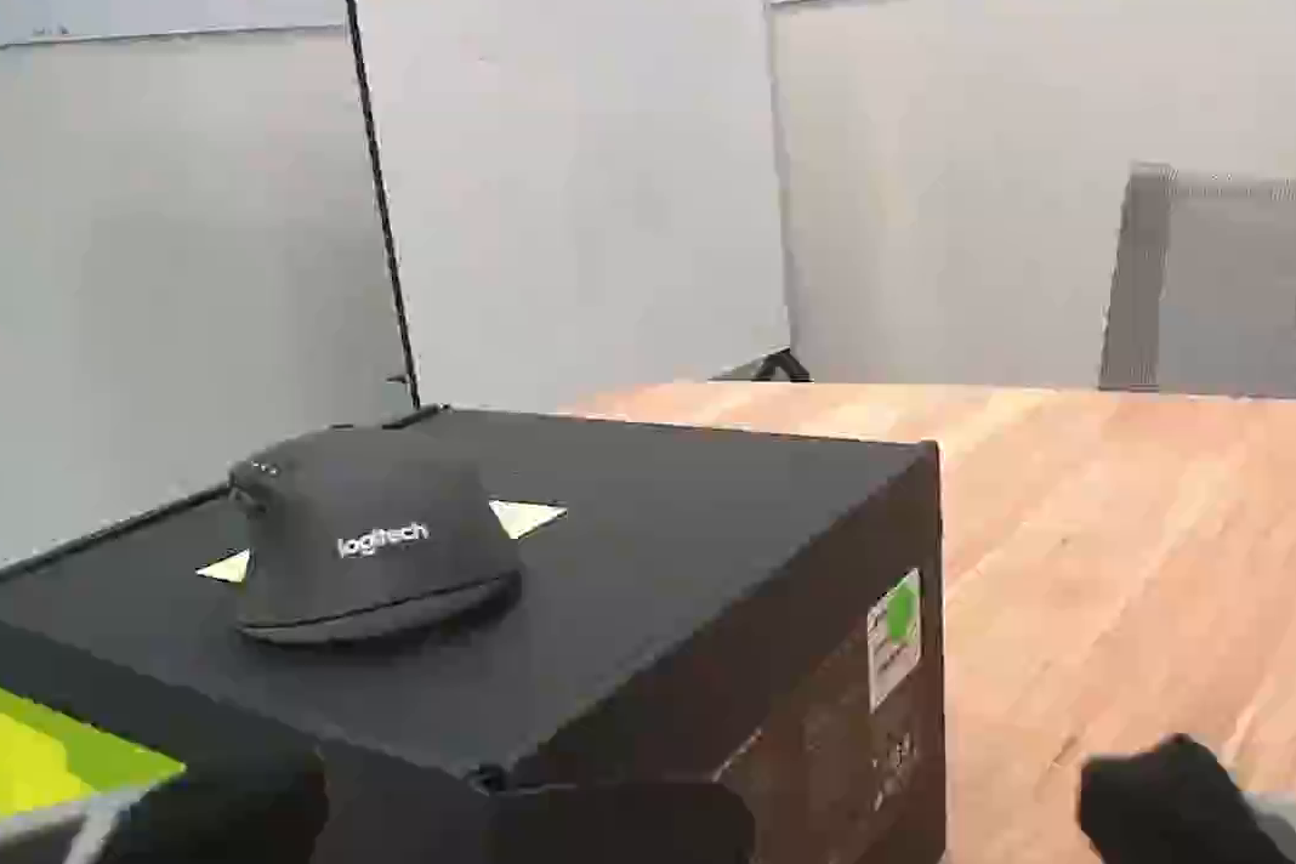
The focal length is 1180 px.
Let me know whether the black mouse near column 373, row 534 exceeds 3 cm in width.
Yes.
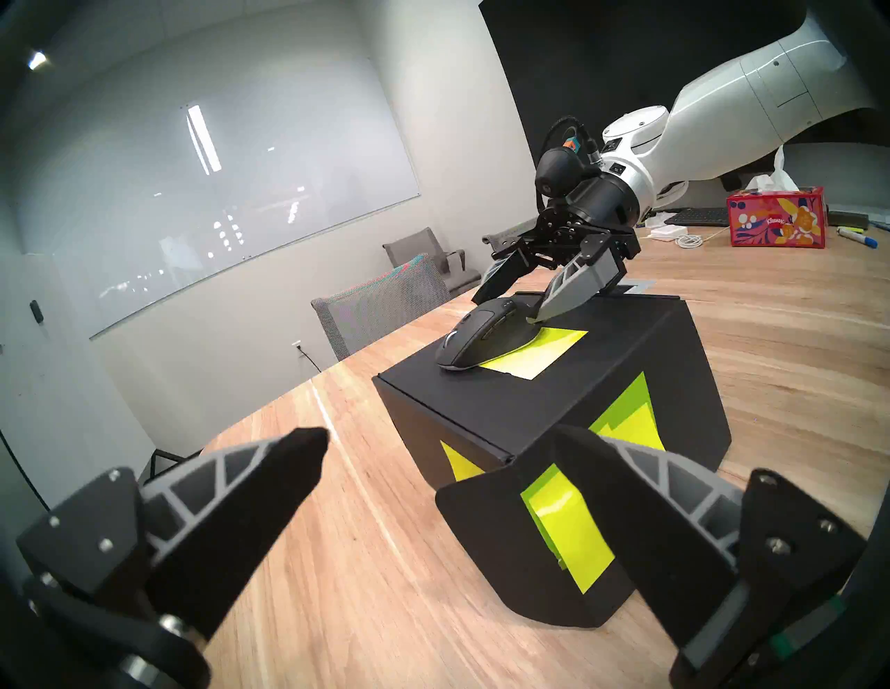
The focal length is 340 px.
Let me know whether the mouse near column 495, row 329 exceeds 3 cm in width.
Yes.
